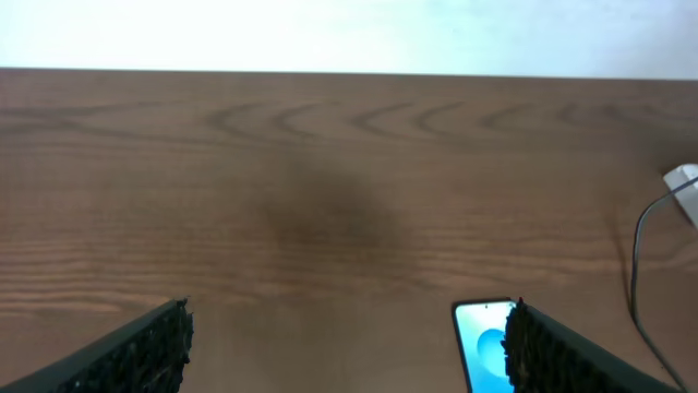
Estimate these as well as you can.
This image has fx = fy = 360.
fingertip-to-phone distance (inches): 12.9
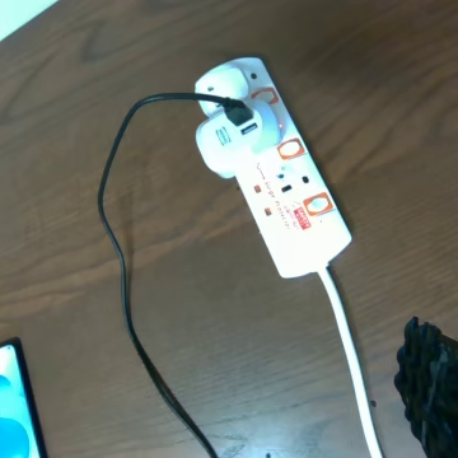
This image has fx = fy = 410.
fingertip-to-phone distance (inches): 16.8
